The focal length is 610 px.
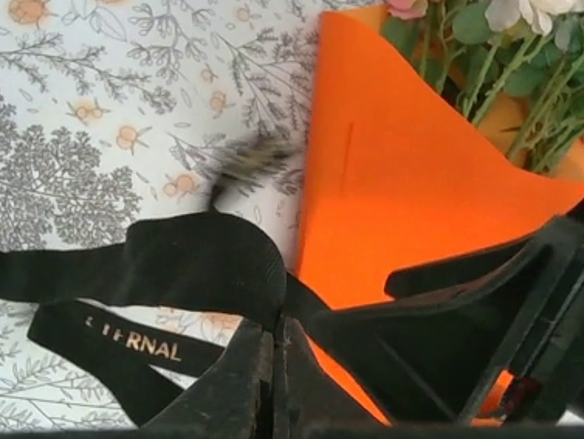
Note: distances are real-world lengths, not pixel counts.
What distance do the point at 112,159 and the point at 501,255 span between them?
0.773ft

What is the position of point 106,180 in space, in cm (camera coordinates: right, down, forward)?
(-11.6, -2.4, 37.4)

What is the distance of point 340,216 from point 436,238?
0.264 ft

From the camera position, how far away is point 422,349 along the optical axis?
0.23 meters

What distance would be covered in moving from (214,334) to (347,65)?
20.5 cm

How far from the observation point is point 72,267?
1.160ft

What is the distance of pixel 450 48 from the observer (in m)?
0.48

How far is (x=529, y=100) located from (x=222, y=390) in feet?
1.63

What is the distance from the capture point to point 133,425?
36.6cm

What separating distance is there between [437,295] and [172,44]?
0.871 ft

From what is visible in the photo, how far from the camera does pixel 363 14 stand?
1.584 feet

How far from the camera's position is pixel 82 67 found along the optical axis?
37.5cm

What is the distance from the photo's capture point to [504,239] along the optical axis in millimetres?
474

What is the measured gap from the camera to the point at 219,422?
0.08 m

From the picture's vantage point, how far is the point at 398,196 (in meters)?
0.43

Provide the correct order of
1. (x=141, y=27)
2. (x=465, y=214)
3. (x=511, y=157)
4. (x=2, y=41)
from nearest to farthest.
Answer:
(x=2, y=41)
(x=141, y=27)
(x=465, y=214)
(x=511, y=157)

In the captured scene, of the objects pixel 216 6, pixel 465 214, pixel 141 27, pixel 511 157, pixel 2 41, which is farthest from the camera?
pixel 511 157

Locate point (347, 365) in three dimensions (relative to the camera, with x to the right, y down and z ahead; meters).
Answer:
(0.023, 0.061, 0.253)

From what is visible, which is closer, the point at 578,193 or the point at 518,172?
the point at 518,172

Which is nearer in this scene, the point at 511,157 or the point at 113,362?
the point at 113,362

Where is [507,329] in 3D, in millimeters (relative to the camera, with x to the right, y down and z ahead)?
(73, 37, 206)

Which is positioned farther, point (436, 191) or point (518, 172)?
point (518, 172)

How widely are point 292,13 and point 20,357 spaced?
11.87 inches
